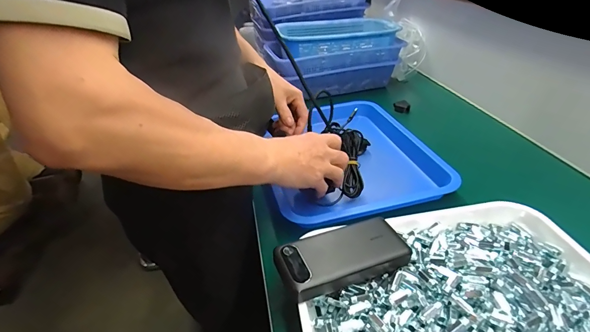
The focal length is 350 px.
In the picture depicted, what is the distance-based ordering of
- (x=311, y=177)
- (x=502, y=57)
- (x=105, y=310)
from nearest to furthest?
(x=311, y=177) → (x=502, y=57) → (x=105, y=310)

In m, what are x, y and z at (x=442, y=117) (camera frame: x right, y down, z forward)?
(0.401, -0.131, 0.940)

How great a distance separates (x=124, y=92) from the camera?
0.282m

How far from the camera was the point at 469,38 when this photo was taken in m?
0.910

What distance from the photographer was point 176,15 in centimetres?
41.1

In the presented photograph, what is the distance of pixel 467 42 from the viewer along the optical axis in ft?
3.005

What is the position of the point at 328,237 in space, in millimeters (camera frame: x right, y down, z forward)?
(41, 88, 427)

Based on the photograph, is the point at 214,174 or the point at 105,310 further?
the point at 105,310

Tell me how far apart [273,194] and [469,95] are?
0.666m

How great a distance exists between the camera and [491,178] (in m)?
0.830

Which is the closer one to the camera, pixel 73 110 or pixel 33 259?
pixel 73 110

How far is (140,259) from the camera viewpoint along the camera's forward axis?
5.038 ft

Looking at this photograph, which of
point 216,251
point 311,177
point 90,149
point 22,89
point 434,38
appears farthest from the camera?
point 434,38

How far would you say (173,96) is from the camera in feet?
1.396

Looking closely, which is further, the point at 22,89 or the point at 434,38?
the point at 434,38

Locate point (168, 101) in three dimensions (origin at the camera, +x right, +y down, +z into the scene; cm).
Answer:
(-11.3, -5.8, 31.1)

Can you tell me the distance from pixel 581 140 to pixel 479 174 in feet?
0.673

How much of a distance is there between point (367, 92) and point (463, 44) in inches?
10.89

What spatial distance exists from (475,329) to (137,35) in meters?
0.463

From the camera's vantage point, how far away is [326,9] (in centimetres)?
110.2

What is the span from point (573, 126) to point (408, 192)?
17.80 inches

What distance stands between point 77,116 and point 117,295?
1.442 m

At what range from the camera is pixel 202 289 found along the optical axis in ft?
1.987
